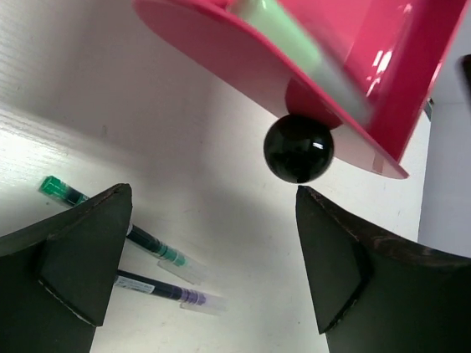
For a two-finger grasp, how wide is the black knob at [298, 144] (inches)? Return JSON. -> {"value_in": 1.1}
From the camera, how far is the black knob at [298, 144] (inches)? Return JSON. -> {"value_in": 5.2}
